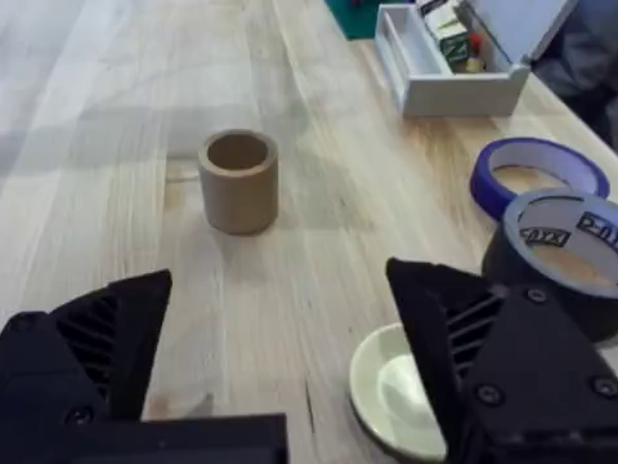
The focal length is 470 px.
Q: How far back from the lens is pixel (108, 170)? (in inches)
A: 15.8 in
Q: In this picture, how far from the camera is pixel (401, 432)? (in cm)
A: 25.0 cm
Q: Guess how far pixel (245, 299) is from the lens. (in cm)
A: 31.5 cm
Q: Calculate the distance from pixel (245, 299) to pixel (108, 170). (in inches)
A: 7.4 in
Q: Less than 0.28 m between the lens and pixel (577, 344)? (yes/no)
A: Yes
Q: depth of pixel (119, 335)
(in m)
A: 0.139 m
